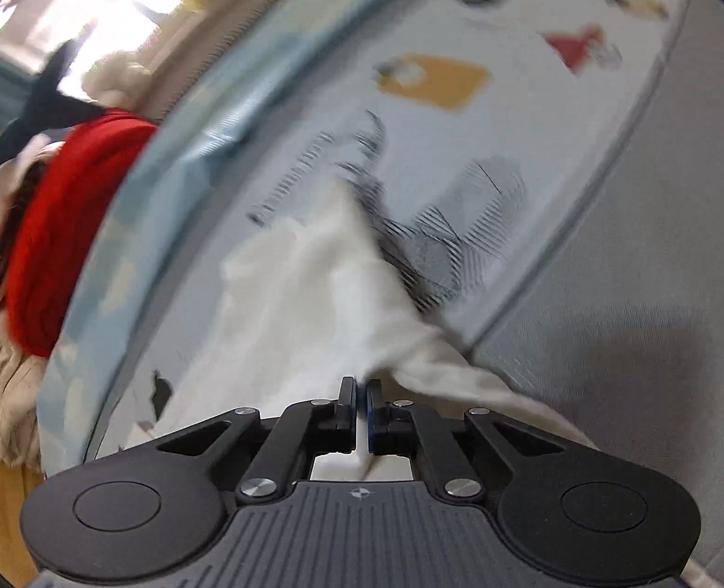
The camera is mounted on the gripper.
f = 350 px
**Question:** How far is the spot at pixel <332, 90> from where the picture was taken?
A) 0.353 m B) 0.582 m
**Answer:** A) 0.353 m

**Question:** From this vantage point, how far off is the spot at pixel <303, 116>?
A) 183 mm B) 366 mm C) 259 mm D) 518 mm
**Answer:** B) 366 mm

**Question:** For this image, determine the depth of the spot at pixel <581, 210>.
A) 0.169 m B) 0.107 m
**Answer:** A) 0.169 m

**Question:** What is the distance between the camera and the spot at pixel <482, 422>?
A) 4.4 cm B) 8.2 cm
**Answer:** B) 8.2 cm

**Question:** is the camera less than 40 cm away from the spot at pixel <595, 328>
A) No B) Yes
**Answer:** B) Yes

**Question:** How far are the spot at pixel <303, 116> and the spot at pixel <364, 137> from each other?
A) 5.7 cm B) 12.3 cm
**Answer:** B) 12.3 cm

